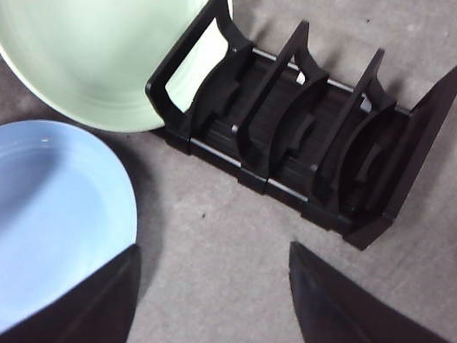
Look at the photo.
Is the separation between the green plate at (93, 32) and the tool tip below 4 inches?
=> no
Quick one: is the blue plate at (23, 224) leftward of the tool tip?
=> yes
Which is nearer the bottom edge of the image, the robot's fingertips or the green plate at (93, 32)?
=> the robot's fingertips
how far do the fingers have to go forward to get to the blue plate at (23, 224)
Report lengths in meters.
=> 0.175 meters
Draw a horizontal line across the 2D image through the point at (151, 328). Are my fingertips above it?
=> yes
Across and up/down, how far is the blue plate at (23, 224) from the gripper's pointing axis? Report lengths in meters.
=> 0.153 meters to the left, 0.090 meters down
